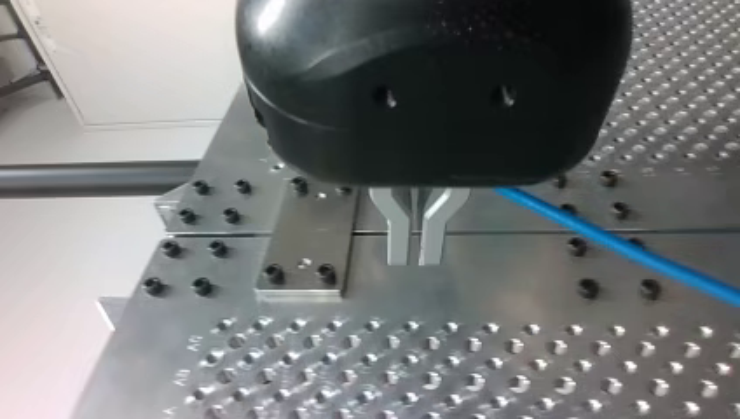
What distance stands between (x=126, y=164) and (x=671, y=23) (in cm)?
50.5

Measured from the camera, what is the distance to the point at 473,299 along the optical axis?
0.282 m

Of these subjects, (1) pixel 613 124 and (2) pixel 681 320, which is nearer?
(2) pixel 681 320

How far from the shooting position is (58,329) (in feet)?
3.941

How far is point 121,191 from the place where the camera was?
45.1 cm

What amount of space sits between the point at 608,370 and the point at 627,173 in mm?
151

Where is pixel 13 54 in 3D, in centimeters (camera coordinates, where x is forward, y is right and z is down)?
(182.1, -124.9, -58.9)

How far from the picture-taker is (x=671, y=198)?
12.73 inches

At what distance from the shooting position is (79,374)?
3.653ft

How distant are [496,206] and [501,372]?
0.117 m

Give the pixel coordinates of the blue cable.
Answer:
[611, 241]

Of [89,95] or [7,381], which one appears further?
[89,95]

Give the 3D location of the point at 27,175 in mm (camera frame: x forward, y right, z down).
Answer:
(459, -302, -44)

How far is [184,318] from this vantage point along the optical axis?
292 mm

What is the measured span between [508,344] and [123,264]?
126.1 cm

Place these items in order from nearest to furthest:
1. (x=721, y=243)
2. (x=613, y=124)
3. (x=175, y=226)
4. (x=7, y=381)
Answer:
1. (x=721, y=243)
2. (x=175, y=226)
3. (x=613, y=124)
4. (x=7, y=381)

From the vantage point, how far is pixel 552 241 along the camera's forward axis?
1.006 feet

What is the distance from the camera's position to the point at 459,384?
0.247 metres
